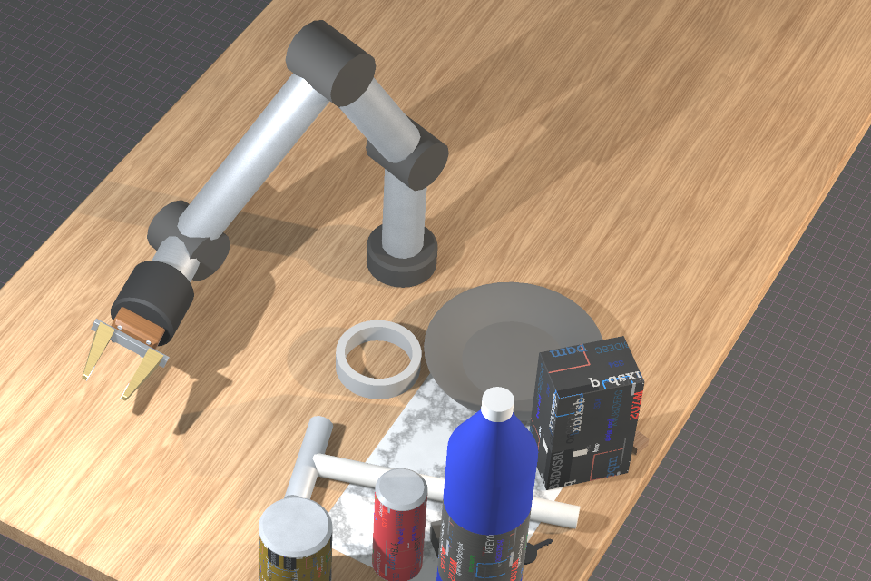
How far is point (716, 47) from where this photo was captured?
2.930 m

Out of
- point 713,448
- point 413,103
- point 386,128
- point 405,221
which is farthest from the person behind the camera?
point 713,448

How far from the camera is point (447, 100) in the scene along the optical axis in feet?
9.320

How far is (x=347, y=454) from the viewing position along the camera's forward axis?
2.460 m

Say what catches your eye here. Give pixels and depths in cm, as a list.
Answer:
- plate (501, 340): 257.3 cm
- box (585, 411): 235.3 cm

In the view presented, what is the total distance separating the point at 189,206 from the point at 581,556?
56.8 centimetres

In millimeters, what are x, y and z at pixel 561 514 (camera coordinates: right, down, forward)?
(133, 237, 2391)

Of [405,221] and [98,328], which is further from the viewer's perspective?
[405,221]

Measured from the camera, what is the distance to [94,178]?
3839 millimetres

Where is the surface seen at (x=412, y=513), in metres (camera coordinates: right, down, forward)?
(-0.023, 0.223, 2.260)

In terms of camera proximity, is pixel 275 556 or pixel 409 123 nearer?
pixel 275 556

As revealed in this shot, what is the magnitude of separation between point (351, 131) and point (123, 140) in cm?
119.2

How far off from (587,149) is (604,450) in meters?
0.512

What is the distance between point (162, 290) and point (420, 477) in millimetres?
356

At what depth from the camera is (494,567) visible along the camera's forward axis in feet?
7.381

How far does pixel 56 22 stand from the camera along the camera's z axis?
4097 mm

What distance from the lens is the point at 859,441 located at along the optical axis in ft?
11.598

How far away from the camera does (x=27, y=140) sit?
3.893m
